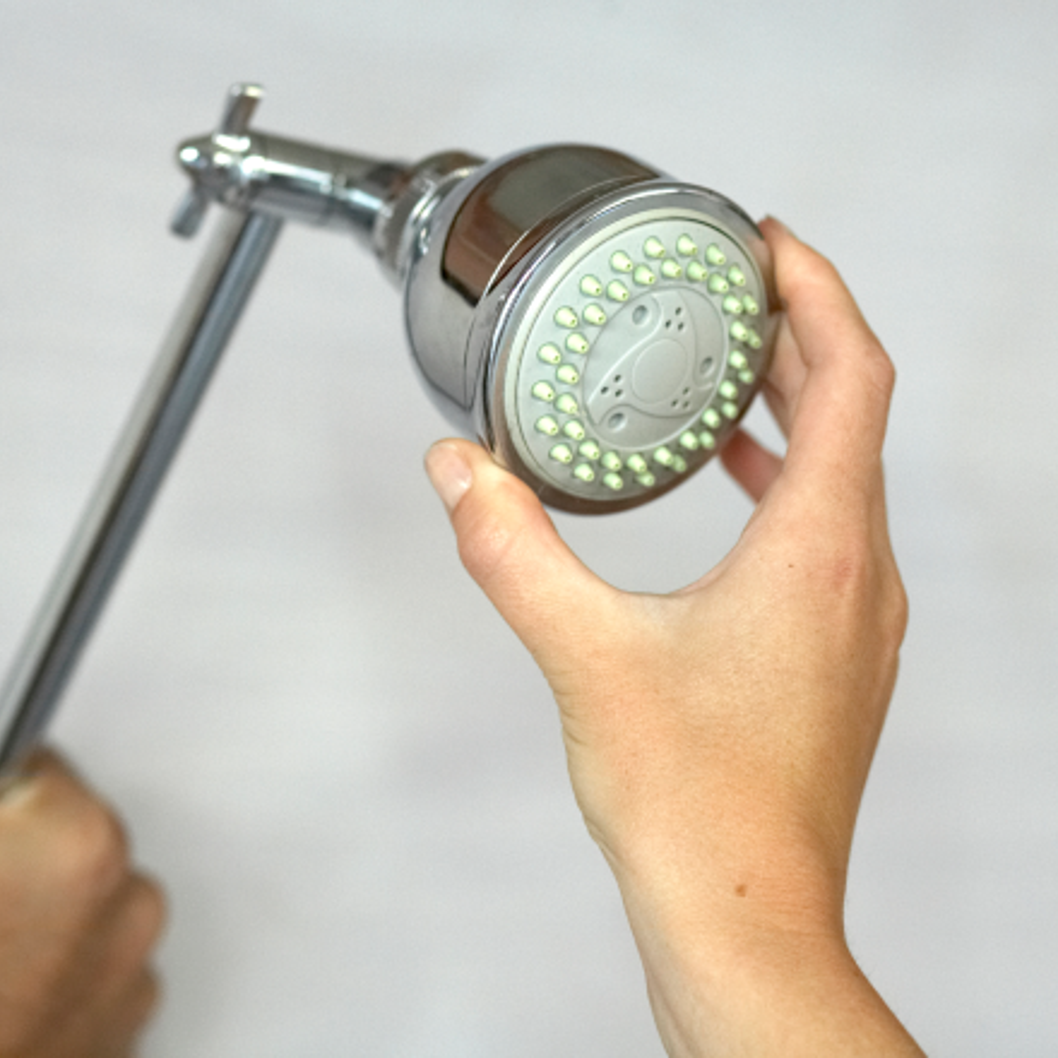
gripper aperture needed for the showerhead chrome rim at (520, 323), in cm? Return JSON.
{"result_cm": 7.7}
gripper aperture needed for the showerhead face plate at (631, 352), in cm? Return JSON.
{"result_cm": 7.5}
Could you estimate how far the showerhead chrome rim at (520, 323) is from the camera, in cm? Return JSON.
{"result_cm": 46.7}
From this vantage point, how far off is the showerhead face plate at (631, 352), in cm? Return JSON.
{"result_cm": 47.5}
